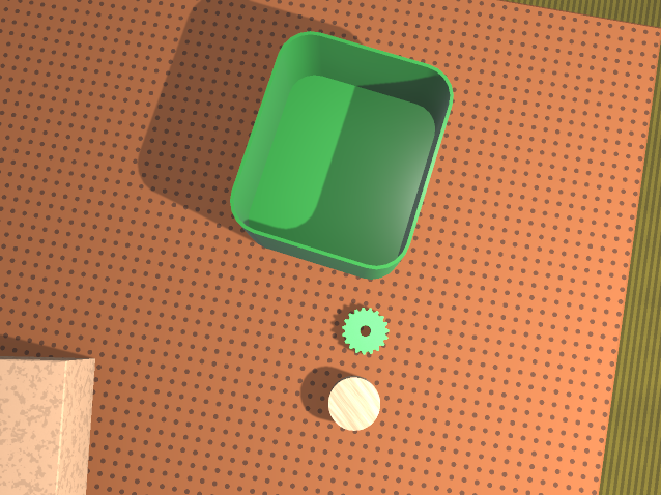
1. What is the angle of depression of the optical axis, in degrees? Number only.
82
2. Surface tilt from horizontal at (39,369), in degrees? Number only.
0
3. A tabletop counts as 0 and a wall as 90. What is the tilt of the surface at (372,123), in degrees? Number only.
0
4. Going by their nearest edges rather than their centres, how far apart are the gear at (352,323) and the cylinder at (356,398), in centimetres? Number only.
1.5
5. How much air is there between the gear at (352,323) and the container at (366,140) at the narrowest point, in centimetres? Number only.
2.0
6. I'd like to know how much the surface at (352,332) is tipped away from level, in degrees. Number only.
0
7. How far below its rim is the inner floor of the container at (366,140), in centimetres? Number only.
6.5
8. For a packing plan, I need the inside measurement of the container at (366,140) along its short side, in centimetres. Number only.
10.7
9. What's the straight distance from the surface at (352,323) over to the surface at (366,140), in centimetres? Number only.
12.9
